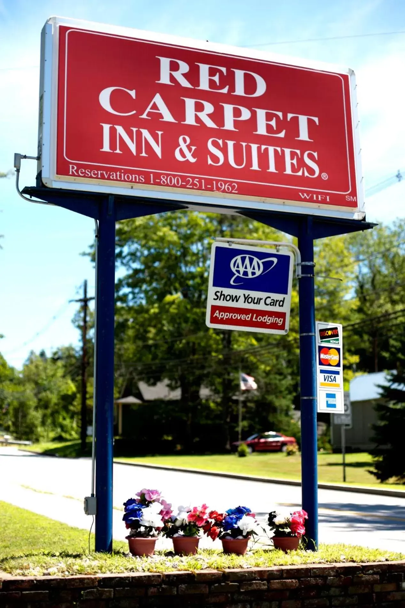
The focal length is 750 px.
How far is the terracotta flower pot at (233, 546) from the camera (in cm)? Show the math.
Edge pixels: (220, 540), (249, 540)
Real span ≈ 25.2 cm
Apparent span = 249 − 220 = 29 px
Distance from the camera = focal length × real span ÷ apparent span = 750 × 25.2 ÷ 29 = 651.7 cm
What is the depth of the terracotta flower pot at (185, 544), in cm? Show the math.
Edge pixels: (172, 540), (199, 540)
Real span ≈ 24.1 cm
Apparent span = 199 − 172 = 27 px
Distance from the camera = focal length × real span ÷ apparent span = 750 × 24.1 ÷ 27 = 669.4 cm
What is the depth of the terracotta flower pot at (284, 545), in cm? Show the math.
Edge pixels: (272, 540), (300, 540)
Real span ≈ 26.0 cm
Apparent span = 300 − 272 = 28 px
Distance from the camera = focal length × real span ÷ apparent span = 750 × 26.0 ÷ 28 = 696.4 cm
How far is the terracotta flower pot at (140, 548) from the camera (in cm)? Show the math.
Edge pixels: (126, 538), (156, 539)
Real span ≈ 26.0 cm
Apparent span = √((156 − 126)² + (539 − 538)²) = 30 px
Distance from the camera = focal length × real span ÷ apparent span = 750 × 26.0 ÷ 30 = 650.0 cm
